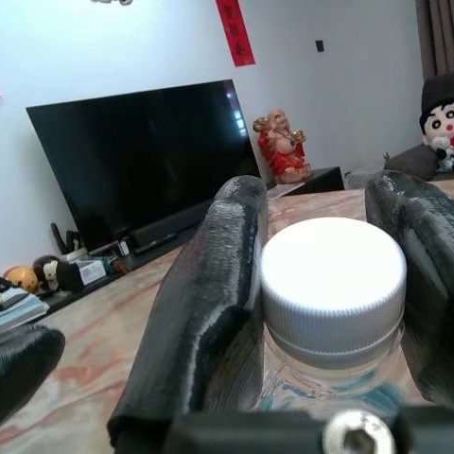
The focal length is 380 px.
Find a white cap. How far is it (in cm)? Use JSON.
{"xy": [334, 271], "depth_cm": 6.6}
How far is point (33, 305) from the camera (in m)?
1.189
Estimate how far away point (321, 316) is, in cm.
6.1
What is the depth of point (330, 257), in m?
0.069
